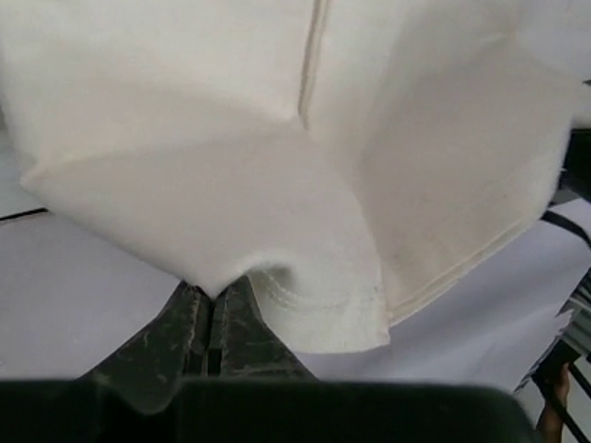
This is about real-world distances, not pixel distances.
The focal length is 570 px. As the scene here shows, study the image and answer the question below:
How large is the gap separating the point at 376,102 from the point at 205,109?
94mm

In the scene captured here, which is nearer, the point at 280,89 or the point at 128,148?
the point at 128,148

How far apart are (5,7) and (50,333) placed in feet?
0.465

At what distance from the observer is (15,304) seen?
0.214m

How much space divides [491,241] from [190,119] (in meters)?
0.120

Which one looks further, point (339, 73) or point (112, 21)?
point (339, 73)

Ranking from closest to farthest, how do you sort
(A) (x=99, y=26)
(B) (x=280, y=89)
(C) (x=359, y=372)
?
(A) (x=99, y=26) → (B) (x=280, y=89) → (C) (x=359, y=372)

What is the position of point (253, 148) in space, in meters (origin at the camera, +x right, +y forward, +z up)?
(-0.017, 0.220, 0.028)

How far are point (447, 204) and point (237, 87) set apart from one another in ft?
0.310

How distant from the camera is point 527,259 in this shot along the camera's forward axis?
56.4 cm

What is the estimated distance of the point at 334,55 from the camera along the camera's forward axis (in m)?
0.235

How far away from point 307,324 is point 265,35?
0.105 metres

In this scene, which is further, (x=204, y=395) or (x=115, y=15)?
(x=115, y=15)

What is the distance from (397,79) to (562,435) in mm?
1899

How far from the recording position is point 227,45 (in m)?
0.200

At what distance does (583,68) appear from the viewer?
0.387m

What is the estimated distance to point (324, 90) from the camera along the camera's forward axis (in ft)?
0.797

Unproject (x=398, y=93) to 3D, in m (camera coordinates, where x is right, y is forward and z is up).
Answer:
(0.047, 0.270, 0.059)

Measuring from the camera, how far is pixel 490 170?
231 millimetres

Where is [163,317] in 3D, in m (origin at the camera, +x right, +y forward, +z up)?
(-0.025, 0.107, -0.018)

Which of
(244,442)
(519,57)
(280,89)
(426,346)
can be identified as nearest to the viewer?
(244,442)

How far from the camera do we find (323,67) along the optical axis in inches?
9.24

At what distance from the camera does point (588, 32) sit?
0.363 meters
